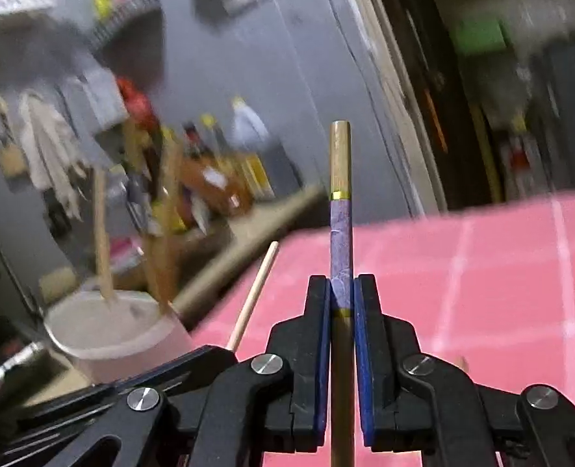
| farther item, the point at x=469, y=175 vs the point at x=240, y=28 | the point at x=469, y=175 |
| distance from camera to the point at x=164, y=28 | 967 mm |
| estimated depth of the point at x=29, y=347 | 456 mm |
| estimated depth of the point at x=564, y=221 | 344 mm |
| line length the point at x=442, y=38 to the point at x=564, y=221 | 1285 mm |
| proximity winner the point at x=308, y=180 vs the point at x=442, y=38 | the point at x=308, y=180 |
| distance between the point at x=308, y=180 and the point at x=164, y=28 | 588 mm |
| range the point at x=29, y=347 to the point at x=469, y=175 | 1464 mm |
